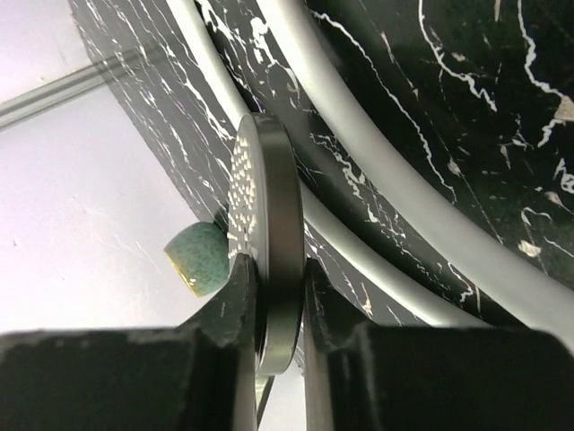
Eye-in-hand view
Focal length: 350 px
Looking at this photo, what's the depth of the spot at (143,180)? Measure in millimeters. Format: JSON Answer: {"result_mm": 676}
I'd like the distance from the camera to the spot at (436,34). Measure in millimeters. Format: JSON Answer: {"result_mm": 100}
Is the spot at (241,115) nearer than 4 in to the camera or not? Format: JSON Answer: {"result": false}
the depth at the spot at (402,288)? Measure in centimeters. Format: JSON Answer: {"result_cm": 18}
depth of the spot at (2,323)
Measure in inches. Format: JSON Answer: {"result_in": 23}
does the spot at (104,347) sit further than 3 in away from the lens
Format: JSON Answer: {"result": false}
